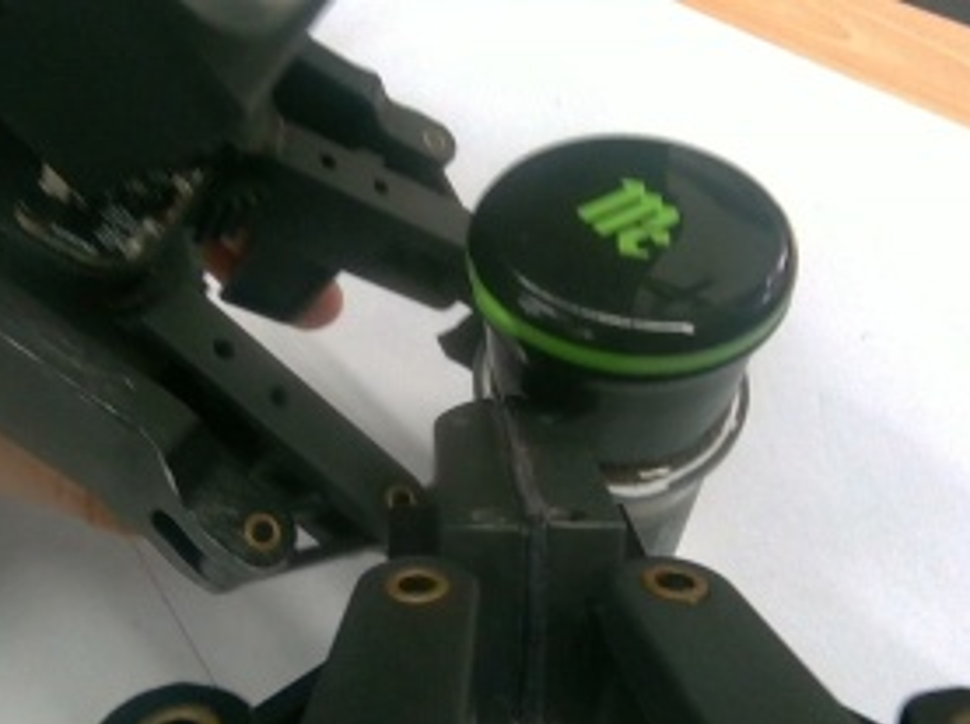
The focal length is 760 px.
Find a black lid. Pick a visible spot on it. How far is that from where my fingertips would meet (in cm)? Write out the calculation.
Where the fingertips would meet: pixel (489, 463), depth ≈ 11.2 cm
Black lid: pixel (628, 243), depth ≈ 9.5 cm
Ahead = object depth − fingertip depth = 9.5 − 11.2 = -1.7 cm
Right of the fingertips ≈ 1.6 cm
Down from the fingertips ≈ -2.9 cm
Straight-line distance = √(ahead² + right² + down²) = √((-1.7)² + 1.6² + (-2.9)²) = 3.7 cm
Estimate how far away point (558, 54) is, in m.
0.308
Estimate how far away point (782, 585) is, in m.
0.176
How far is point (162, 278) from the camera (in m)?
0.085
